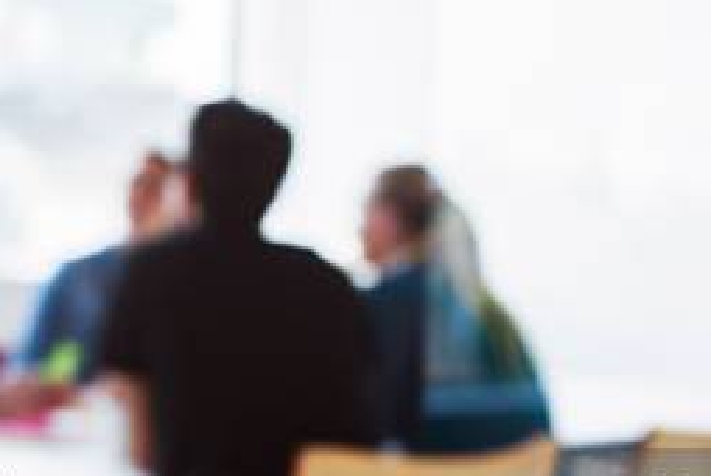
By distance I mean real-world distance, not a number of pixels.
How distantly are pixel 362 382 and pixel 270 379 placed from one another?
154 millimetres

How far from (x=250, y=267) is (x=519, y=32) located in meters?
0.67

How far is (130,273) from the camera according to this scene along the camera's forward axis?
2606 millimetres

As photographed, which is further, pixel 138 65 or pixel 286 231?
pixel 138 65

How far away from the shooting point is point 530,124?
263cm

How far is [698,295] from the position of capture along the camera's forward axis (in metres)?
2.41

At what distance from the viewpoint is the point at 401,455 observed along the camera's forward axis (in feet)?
8.39

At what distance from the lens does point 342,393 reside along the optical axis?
8.27 ft

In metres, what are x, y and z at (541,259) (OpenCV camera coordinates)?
(0.30, 0.03, 2.54)

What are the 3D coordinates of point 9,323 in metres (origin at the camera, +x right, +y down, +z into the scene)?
(-0.63, 0.16, 2.86)

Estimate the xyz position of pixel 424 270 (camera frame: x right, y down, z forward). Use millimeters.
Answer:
(113, 53, 2543)

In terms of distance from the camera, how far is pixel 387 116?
101 inches

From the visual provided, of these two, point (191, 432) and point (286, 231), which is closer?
point (286, 231)

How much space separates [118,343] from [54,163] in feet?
1.81

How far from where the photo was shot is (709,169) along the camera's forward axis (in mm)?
2436

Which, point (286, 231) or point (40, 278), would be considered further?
point (40, 278)

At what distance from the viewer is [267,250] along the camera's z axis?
2251mm

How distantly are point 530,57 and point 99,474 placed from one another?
100 centimetres

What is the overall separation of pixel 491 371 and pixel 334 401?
263 millimetres

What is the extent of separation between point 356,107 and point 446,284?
34 cm

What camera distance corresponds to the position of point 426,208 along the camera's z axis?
2565 millimetres
